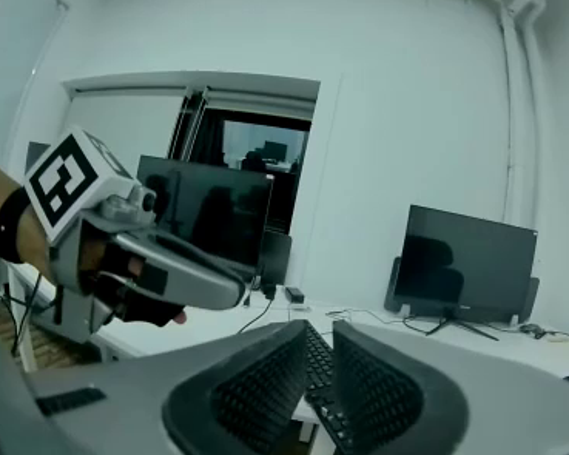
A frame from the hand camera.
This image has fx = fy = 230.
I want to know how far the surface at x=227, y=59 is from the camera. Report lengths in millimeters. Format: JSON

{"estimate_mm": 1150}

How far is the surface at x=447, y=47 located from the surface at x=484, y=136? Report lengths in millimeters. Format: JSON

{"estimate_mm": 592}

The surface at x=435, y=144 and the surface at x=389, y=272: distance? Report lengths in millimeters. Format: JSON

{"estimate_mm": 682}

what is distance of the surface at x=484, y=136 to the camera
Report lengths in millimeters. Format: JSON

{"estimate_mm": 909}

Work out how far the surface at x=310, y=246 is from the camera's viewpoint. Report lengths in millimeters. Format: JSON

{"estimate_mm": 1082}

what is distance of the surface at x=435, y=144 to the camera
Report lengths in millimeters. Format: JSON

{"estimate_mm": 963}

